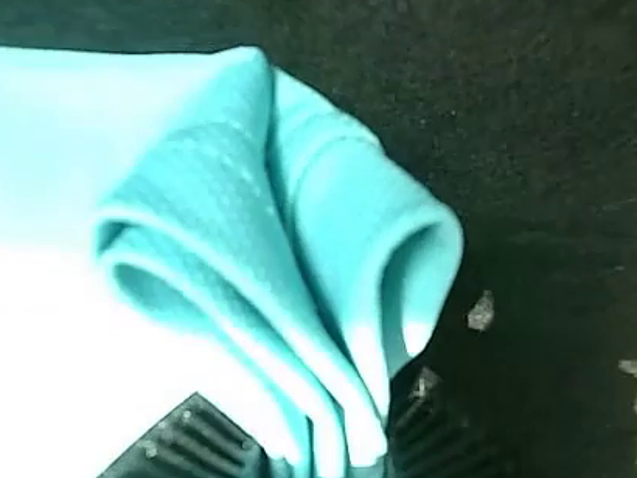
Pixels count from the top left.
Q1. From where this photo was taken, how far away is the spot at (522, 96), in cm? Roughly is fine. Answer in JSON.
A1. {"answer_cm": 13}

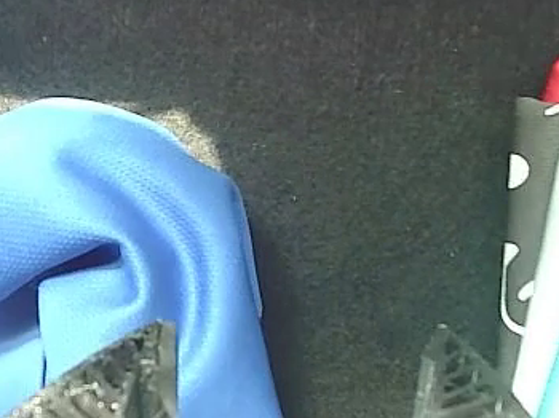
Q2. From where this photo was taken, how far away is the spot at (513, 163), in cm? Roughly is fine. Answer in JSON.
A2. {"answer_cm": 22}

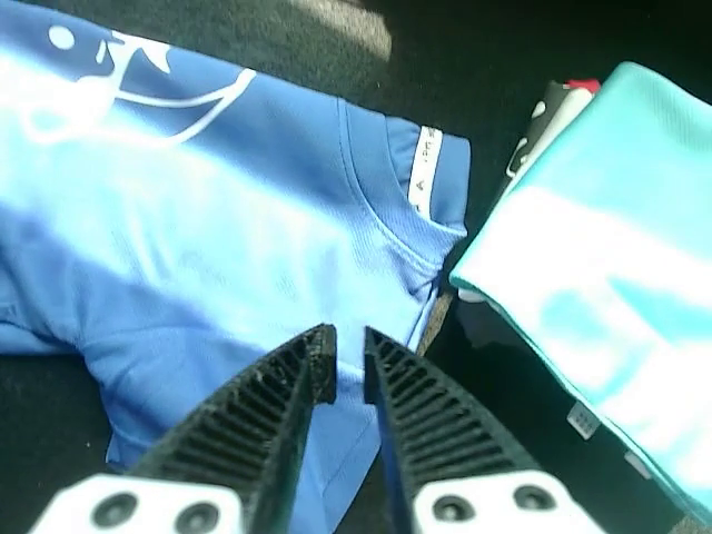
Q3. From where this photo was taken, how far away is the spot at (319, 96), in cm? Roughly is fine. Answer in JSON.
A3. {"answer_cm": 25}

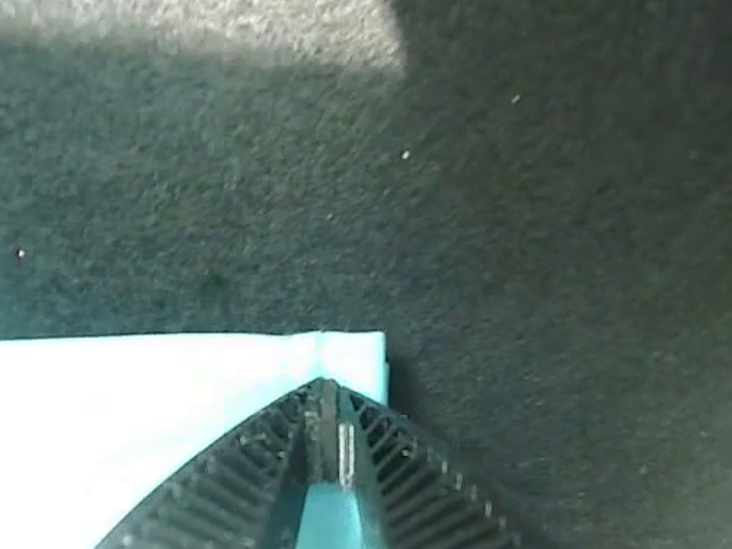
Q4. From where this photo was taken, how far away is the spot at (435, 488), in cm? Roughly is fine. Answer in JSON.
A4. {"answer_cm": 10}

